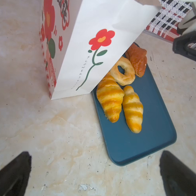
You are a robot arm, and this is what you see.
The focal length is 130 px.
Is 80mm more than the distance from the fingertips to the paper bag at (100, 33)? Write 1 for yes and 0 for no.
0
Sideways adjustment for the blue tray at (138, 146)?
right by 125mm
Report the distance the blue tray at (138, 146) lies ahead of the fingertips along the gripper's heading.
200mm
